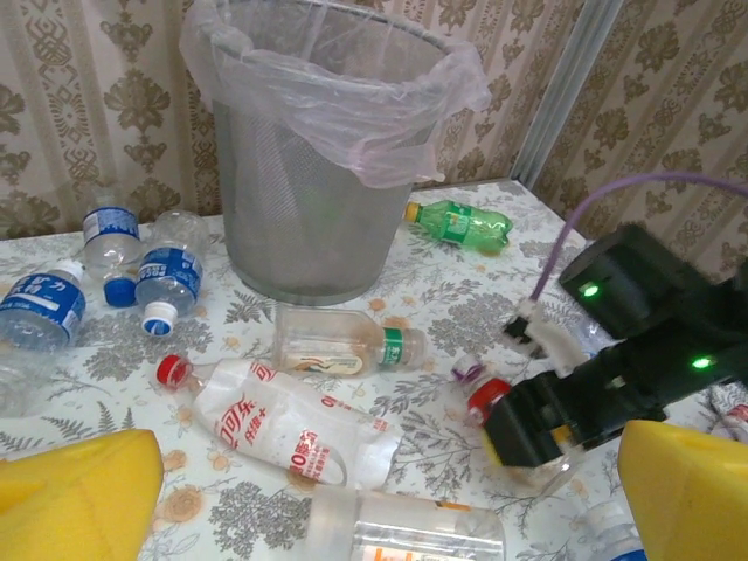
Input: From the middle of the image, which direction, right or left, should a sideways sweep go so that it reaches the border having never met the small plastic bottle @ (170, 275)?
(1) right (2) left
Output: 1
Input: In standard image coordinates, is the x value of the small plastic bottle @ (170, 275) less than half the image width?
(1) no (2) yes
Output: 2
